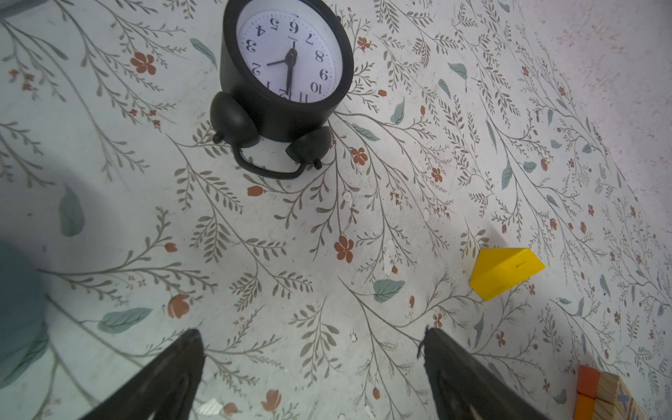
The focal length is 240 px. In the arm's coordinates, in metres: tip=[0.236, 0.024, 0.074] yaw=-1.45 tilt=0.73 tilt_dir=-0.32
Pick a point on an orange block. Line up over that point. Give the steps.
Orange block: at (589, 375)
Spot straight below the gripper: (275, 306)
Gap right in the image ~ 0.366 m
Gap up in the image ~ -0.096 m
Image right, in the arm's axes = (cos(yaw), sin(yaw)) = (cos(-1.45), sin(-1.45)) = (0.121, -0.993)
Image up, in the arm's axes = (-sin(yaw), cos(yaw)) = (0.993, 0.121)
Move = gap right * image right + gap up * image up = 0.366 * (0.121, -0.993) + (-0.096) * (0.993, 0.121) = (-0.051, -0.375) m
New position = tip + move = (0.236, 0.024) + (-0.051, -0.375) = (0.185, -0.351) m
Distance to move = sqrt((-0.051)**2 + (-0.375)**2) = 0.378 m
Lined up to begin with (within 0.02 m)? 0.378 >= 0.02, so no
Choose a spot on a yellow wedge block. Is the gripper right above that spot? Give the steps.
Yellow wedge block: at (505, 266)
Spot straight below the gripper: (275, 306)
Gap right in the image ~ 0.207 m
Gap up in the image ~ 0.022 m
Image right, in the arm's axes = (cos(yaw), sin(yaw)) = (cos(-1.45), sin(-1.45)) = (0.121, -0.993)
Image up, in the arm's axes = (-sin(yaw), cos(yaw)) = (0.993, 0.121)
Move = gap right * image right + gap up * image up = 0.207 * (0.121, -0.993) + 0.022 * (0.993, 0.121) = (0.047, -0.203) m
New position = tip + move = (0.236, 0.024) + (0.047, -0.203) = (0.283, -0.179) m
Distance to move = sqrt(0.047**2 + (-0.203)**2) = 0.208 m
Lined up (within 0.02 m)? 0.208 >= 0.02, so no
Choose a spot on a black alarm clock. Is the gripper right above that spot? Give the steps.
Black alarm clock: at (288, 63)
Spot straight below the gripper: (275, 306)
Gap right in the image ~ -0.003 m
Gap up in the image ~ 0.150 m
Image right, in the arm's axes = (cos(yaw), sin(yaw)) = (cos(-1.45), sin(-1.45)) = (0.121, -0.993)
Image up, in the arm's axes = (-sin(yaw), cos(yaw)) = (0.993, 0.121)
Move = gap right * image right + gap up * image up = -0.003 * (0.121, -0.993) + 0.150 * (0.993, 0.121) = (0.149, 0.021) m
New position = tip + move = (0.236, 0.024) + (0.149, 0.021) = (0.385, 0.045) m
Distance to move = sqrt(0.149**2 + 0.021**2) = 0.150 m
Lined up (within 0.02 m)? 0.150 >= 0.02, so no
